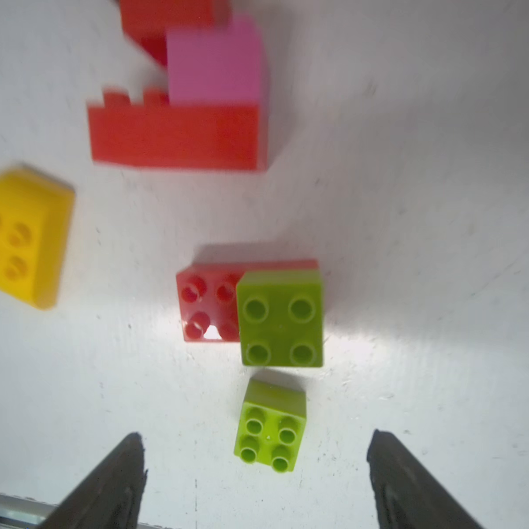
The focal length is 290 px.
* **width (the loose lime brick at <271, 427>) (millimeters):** 30
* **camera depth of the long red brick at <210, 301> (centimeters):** 13.0
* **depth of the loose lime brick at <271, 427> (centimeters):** 14.4
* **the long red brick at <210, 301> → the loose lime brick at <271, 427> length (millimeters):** 67
